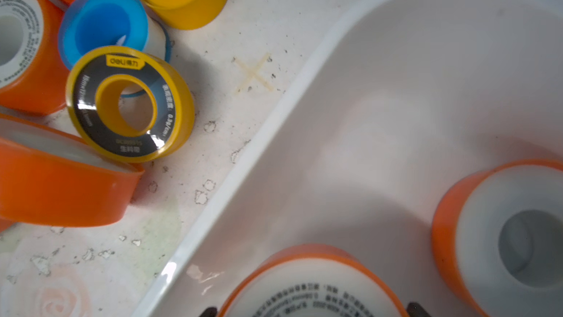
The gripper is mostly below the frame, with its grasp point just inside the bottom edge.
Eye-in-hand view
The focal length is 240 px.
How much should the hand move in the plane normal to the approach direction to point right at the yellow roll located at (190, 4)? 2.8 in left, then 4.2 in up
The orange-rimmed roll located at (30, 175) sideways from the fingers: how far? 4.1 in left
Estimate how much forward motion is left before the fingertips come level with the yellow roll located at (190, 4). 4.4 in
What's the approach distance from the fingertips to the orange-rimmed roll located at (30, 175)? 0.7 in
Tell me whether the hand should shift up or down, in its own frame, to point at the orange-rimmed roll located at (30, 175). up
